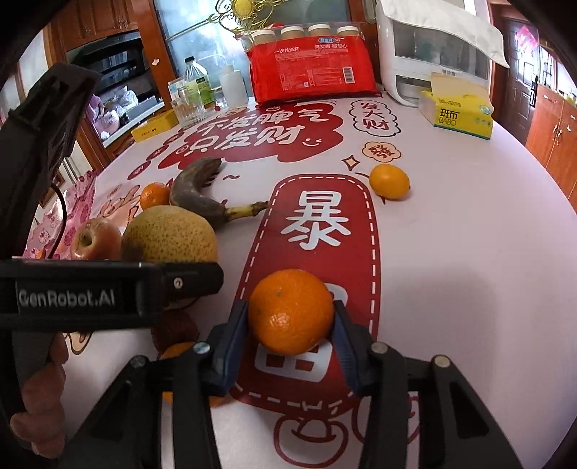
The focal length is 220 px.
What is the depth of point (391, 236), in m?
0.157
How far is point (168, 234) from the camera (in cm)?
10.8
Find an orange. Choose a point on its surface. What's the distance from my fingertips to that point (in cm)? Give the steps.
Where the fingertips would meet: pixel (291, 309), depth ≈ 12.9 cm
Orange: pixel (291, 310), depth ≈ 9.5 cm
Forward = object depth − fingertip depth = 9.5 − 12.9 = -3.4 cm
Right of the fingertips ≈ 0.0 cm
Down from the fingertips ≈ -0.9 cm
Total distance = √(forward² + right² + down²) = √((-3.4)² + 0.0² + (-0.9)²) = 3.5 cm
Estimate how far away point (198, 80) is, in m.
0.459
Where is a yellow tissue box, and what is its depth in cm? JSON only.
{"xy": [163, 122], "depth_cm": 50.0}
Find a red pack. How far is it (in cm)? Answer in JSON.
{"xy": [313, 65], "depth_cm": 35.5}
